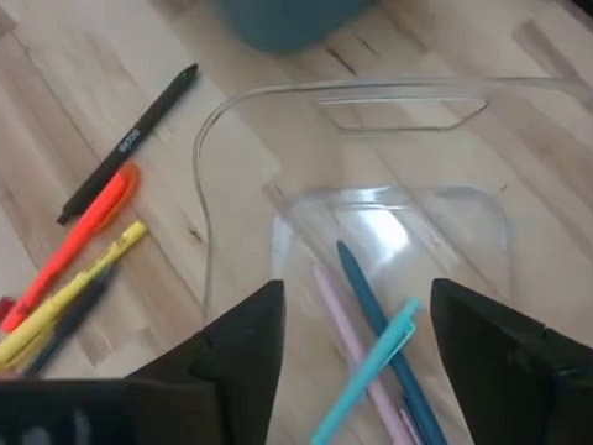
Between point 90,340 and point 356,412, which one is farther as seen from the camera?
point 90,340

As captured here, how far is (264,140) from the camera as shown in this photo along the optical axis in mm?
277

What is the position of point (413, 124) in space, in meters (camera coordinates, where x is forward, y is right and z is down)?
(0.263, 0.078, -0.065)

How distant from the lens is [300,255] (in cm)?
25.6

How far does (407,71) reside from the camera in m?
0.272

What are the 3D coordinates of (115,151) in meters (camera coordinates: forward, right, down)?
(0.287, -0.126, -0.050)

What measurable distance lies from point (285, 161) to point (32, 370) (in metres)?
0.211

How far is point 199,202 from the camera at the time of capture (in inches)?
10.81

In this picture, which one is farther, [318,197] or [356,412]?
[318,197]

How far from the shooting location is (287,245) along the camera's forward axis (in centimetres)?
25.9

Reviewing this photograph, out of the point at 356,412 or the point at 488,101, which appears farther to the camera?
the point at 488,101

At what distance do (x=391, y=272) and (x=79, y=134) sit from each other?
0.794ft

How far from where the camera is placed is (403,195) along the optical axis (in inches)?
10.00

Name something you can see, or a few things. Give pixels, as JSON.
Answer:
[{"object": "clear plastic tray", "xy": [419, 235]}]

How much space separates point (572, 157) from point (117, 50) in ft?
1.081

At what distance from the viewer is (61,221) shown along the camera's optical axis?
0.927ft

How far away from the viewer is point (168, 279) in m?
0.266

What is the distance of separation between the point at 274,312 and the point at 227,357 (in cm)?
2.4
